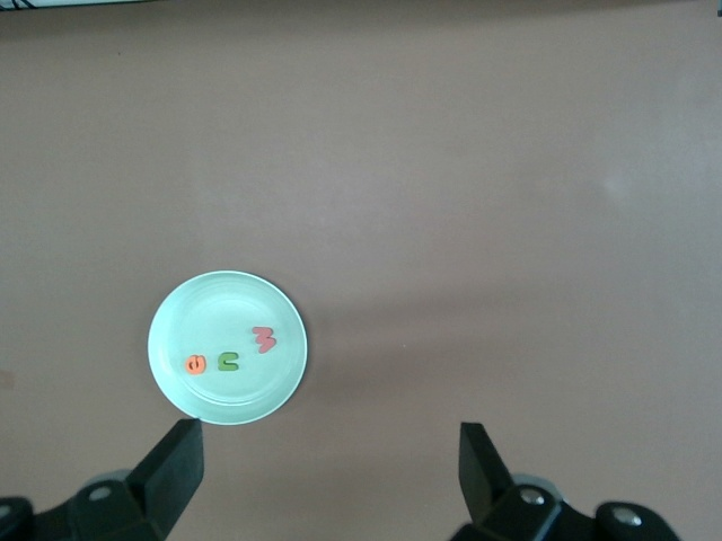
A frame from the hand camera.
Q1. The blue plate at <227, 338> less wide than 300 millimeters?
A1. Yes

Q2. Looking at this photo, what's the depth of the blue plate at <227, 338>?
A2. Roughly 570 millimeters

